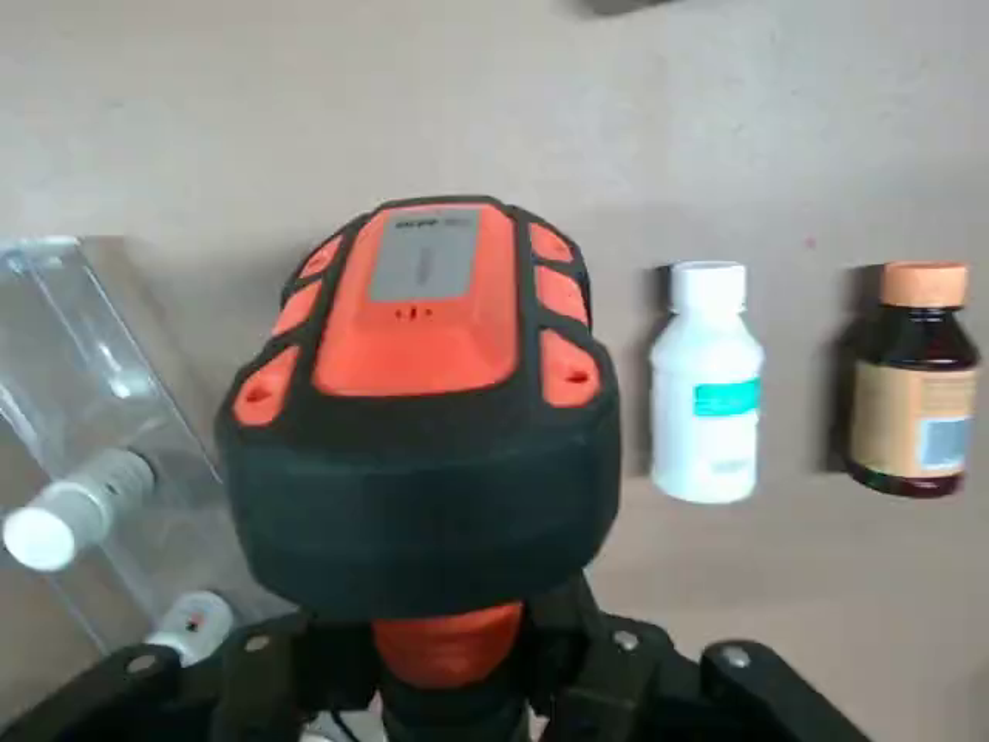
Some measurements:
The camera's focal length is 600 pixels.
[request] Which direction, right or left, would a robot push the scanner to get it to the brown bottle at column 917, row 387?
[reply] right
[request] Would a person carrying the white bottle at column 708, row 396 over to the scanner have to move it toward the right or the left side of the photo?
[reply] left
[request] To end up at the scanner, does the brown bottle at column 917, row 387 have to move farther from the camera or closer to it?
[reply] closer
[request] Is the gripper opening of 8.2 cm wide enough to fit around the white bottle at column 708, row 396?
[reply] Yes.
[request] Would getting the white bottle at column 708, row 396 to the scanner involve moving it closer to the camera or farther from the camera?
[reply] closer
